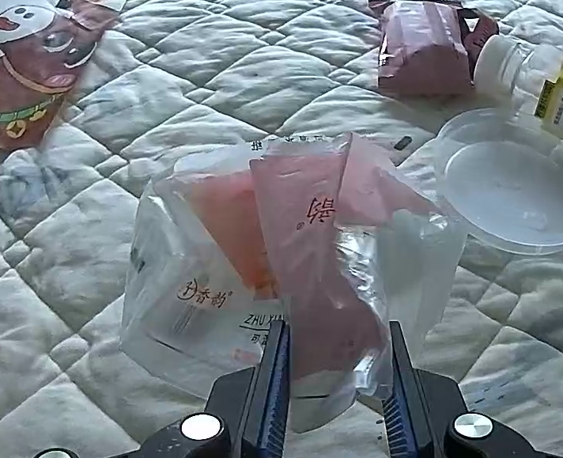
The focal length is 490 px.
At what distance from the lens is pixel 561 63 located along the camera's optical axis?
24.0 centimetres

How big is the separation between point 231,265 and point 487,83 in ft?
0.70

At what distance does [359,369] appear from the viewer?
123 millimetres

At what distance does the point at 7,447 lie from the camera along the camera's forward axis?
17.0 centimetres

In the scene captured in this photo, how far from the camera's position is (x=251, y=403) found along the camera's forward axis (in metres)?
0.09

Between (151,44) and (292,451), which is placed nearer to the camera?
(292,451)

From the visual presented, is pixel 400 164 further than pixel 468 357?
Yes

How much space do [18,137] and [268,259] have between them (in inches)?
10.08

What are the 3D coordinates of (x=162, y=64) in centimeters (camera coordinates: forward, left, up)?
(34.3, 9.1, 12.2)

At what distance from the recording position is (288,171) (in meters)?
0.14

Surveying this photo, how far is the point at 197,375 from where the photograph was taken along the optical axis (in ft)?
0.48

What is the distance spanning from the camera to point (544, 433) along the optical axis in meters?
0.16

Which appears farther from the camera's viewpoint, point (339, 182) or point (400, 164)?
point (400, 164)

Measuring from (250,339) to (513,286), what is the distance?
13.0 cm

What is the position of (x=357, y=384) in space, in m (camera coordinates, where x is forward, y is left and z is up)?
(0.123, -0.020, -0.041)

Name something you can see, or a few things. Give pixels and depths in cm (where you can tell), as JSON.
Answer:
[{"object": "clear round lid", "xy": [521, 191]}, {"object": "pink packet", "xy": [421, 46], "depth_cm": 28.9}, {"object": "white quilt", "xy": [14, 276], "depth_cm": 22.9}]

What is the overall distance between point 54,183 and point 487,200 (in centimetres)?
24.5

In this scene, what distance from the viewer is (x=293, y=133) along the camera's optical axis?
28.1 centimetres
